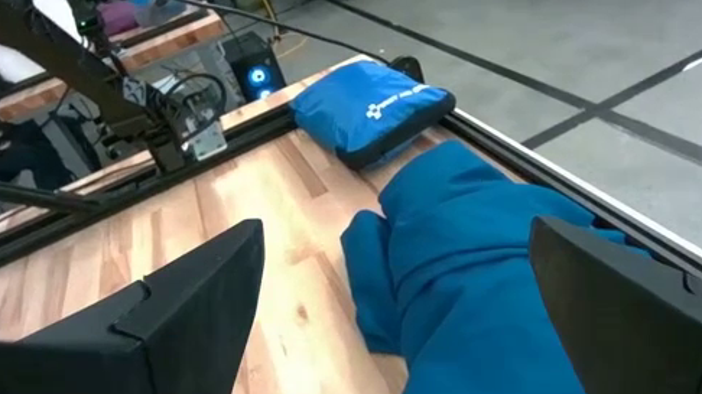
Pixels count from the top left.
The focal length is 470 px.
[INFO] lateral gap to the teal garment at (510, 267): 94 millimeters right
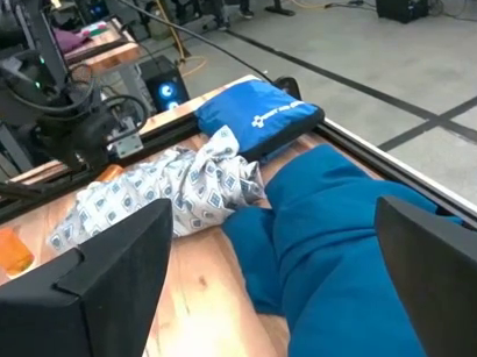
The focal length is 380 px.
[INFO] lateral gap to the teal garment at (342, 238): 76 millimeters right
